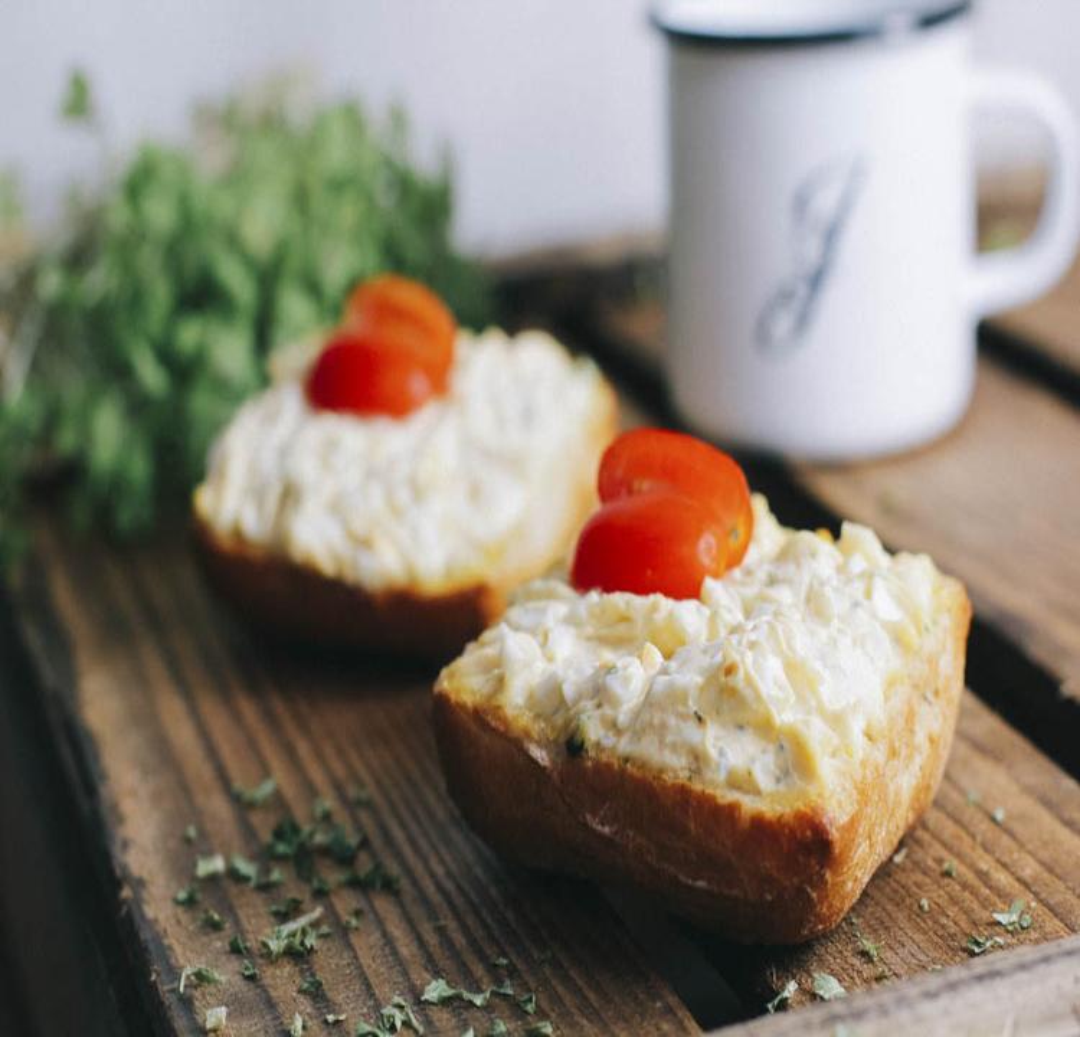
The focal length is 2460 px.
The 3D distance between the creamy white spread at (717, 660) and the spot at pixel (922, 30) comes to 7.4 inches.
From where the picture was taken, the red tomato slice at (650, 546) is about 17.1 inches away.
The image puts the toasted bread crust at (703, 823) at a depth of 15.8 inches.
